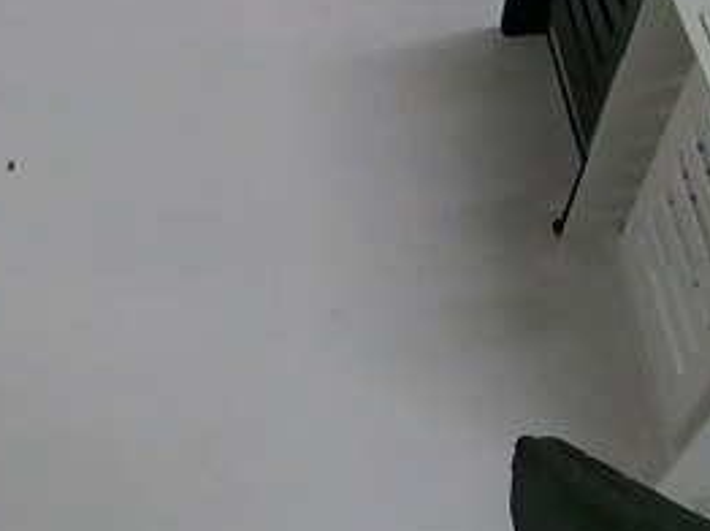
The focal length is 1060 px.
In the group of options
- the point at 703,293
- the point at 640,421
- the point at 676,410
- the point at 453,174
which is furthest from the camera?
the point at 453,174

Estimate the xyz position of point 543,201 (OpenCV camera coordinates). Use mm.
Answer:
(69, -23, 409)

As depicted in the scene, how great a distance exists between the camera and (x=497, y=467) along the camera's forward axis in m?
0.349

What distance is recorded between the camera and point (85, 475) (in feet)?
1.115

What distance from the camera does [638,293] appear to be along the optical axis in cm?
35.4

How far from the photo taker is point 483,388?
0.365 metres

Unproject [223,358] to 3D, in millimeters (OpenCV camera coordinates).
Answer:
(-46, 33, 366)

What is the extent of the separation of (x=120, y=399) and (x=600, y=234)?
176 millimetres

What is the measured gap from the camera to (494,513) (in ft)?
1.117

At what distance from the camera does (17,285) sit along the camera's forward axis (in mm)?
379

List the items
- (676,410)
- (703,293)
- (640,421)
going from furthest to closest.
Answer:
(640,421) → (676,410) → (703,293)

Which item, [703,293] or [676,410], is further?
[676,410]

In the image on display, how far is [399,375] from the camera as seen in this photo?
14.41 inches

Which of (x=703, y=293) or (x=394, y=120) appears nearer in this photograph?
(x=703, y=293)

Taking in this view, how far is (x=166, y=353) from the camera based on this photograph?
0.367 metres

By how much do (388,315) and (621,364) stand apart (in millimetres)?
81

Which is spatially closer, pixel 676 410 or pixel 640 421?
pixel 676 410

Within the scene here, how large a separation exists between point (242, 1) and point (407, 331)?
174 millimetres

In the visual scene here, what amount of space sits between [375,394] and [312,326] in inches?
1.34

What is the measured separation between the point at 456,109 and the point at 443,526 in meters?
0.173

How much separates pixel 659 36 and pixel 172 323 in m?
0.182

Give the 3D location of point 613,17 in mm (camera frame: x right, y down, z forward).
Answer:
(80, -78, 352)

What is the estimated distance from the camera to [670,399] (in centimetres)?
32.4
